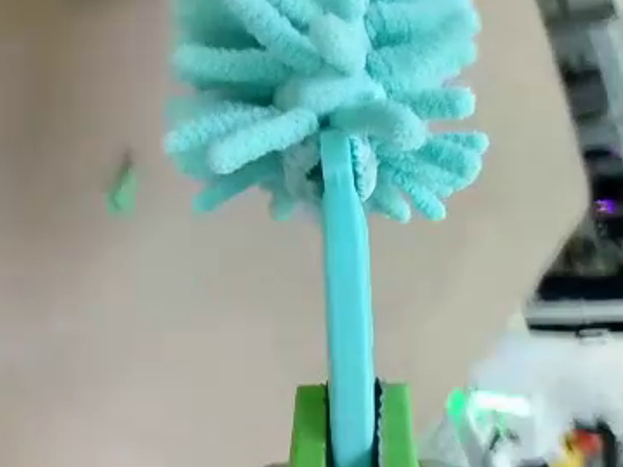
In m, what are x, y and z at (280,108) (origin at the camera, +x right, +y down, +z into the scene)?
(-0.007, -0.028, 0.140)

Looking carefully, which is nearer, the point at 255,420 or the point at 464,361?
the point at 255,420

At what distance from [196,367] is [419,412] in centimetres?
21.8

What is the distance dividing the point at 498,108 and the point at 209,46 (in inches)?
20.64

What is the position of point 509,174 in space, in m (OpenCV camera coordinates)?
(0.202, -0.062, 0.618)

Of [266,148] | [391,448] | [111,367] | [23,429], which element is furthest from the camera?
[111,367]

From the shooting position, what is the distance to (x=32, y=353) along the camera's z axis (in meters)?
0.279

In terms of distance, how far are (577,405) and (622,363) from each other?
0.079m

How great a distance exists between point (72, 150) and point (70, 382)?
0.383 feet

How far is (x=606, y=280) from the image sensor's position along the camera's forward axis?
1982mm

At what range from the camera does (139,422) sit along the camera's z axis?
31.5 cm

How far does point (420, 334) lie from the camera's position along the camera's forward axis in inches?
19.29

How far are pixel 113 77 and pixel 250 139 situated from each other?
223mm

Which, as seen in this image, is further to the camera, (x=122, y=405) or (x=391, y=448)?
(x=122, y=405)

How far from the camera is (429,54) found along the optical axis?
5.76 inches

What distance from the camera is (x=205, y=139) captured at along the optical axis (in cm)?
13.7

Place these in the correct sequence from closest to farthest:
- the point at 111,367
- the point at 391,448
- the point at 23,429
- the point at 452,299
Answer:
the point at 391,448 → the point at 23,429 → the point at 111,367 → the point at 452,299

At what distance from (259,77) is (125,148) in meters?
0.205

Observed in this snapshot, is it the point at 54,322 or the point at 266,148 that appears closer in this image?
the point at 266,148

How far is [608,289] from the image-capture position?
76.85 inches

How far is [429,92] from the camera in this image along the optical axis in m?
0.148

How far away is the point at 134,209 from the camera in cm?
32.6

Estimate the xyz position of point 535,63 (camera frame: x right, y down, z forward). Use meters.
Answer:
(0.263, -0.205, 0.696)
